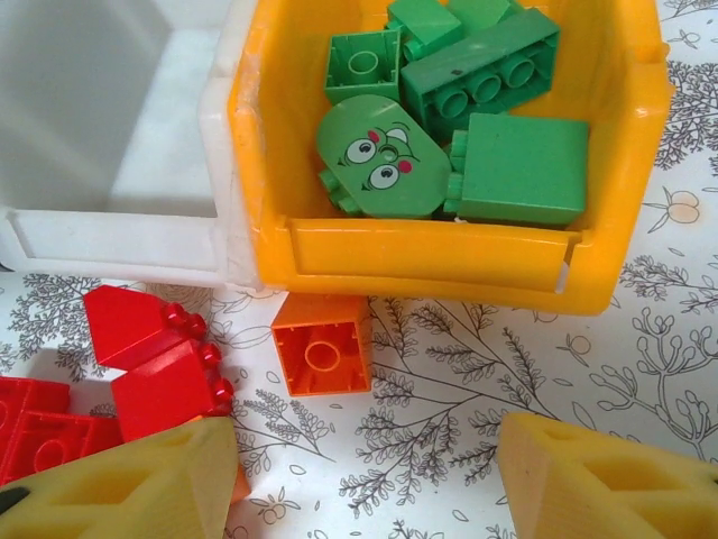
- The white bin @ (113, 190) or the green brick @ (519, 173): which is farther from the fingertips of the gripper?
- the white bin
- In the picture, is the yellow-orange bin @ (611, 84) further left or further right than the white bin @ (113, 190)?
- right
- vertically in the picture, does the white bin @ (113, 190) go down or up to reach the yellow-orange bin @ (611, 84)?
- up
